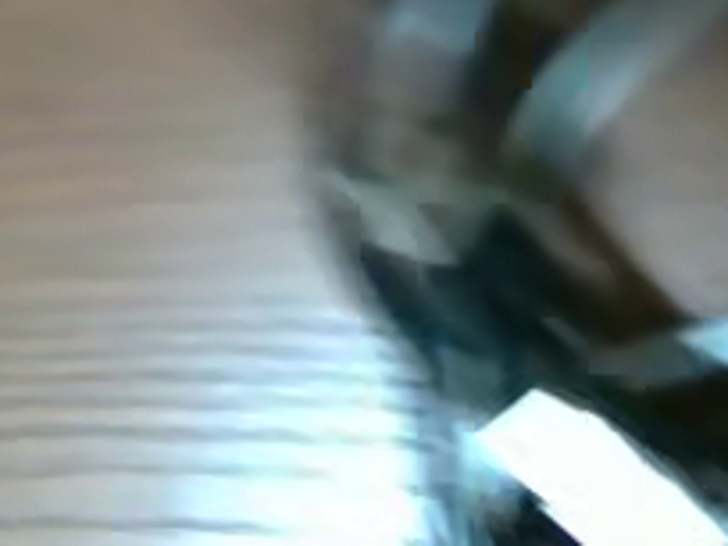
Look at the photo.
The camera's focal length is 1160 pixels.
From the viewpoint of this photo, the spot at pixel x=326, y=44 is 16.1 centimeters away.
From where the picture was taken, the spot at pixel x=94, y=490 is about 18.4 centimeters away.
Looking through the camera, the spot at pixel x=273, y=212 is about 16.8 centimeters away.
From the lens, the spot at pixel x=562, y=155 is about 15.8 centimeters away.
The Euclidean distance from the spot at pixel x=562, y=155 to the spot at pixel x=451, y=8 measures 2.5 centimeters.
